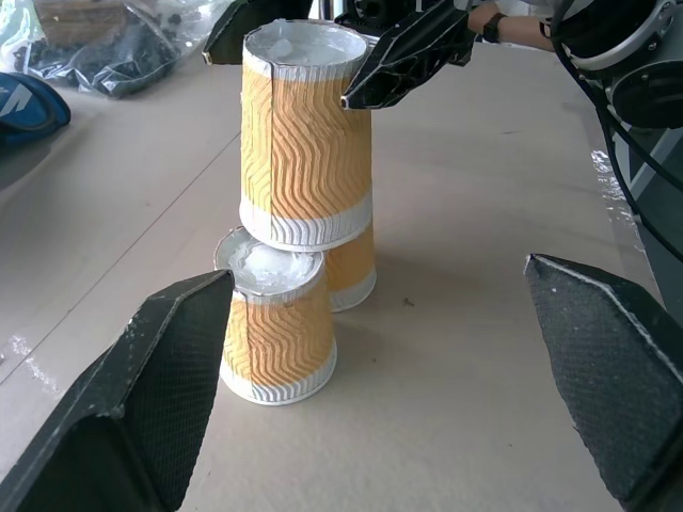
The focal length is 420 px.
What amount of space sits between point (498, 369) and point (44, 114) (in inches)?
18.41

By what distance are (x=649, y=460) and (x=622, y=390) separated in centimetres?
1.0

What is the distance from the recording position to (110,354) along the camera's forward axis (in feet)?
0.205

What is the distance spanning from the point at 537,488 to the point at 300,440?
120 mm

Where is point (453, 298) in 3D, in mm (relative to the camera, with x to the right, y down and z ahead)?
(76, 28, 290)

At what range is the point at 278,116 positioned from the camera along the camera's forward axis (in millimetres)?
175

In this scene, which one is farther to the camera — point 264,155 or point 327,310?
point 327,310

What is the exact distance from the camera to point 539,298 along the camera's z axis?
0.097m

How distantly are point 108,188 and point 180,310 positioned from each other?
0.359 metres

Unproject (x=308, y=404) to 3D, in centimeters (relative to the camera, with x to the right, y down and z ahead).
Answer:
(-1.9, 8.2, 23.3)

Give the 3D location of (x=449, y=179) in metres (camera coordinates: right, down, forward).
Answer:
(0.101, -0.074, 0.394)

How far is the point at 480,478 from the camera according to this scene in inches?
8.16

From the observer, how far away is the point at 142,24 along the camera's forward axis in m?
0.513

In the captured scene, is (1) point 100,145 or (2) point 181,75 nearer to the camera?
(1) point 100,145

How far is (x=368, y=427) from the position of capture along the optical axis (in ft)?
0.738

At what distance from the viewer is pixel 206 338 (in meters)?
0.083

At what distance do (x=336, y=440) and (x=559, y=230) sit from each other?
0.819 ft

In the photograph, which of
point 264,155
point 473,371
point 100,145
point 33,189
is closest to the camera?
point 264,155

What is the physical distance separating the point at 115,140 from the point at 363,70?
35.3 cm

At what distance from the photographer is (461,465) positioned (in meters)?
0.211

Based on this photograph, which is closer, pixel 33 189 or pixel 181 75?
pixel 33 189

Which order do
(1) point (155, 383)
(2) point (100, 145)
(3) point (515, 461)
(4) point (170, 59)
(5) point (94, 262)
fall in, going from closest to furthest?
(1) point (155, 383) → (3) point (515, 461) → (5) point (94, 262) → (2) point (100, 145) → (4) point (170, 59)

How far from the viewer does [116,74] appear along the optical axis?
18.78 inches
